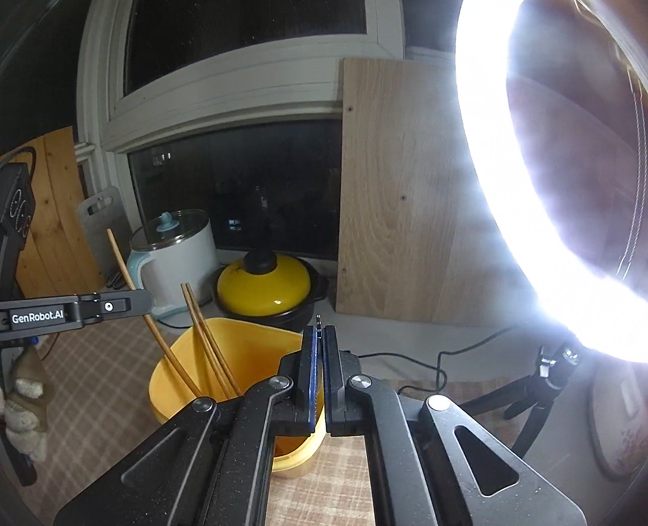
**Work out how far pixel (199, 300) is from the camera's viewpoint. Answer in inches. Roughly is fine. Don't use digits.**
Seventeen inches

**How far does pixel (153, 346) lie from the point of view of this shot? Answer in inches. Roughly is fine. Don't use digits.**
Fourteen inches

**What distance is pixel (318, 202) from the camera at? Answer in inches. Roughly is fine. Don't use digits.**
Eighteen inches

**How far is pixel (332, 206) from me, looking through this camera? Answer in inches. Roughly is fine. Don't use digits.**
Eighteen inches

**What's the depth to pixel (385, 155)? Answer in inches. Roughly is fine. Don't use digits.**
Twelve inches

**Where along the depth axis is pixel (520, 364), counting from the camera? Answer in inches. Roughly is fine. Don't use digits.**
Twelve inches

**For this image, determine the depth of pixel (279, 100). Answer in inches. Roughly is fine. Don't use digits.**
Thirteen inches

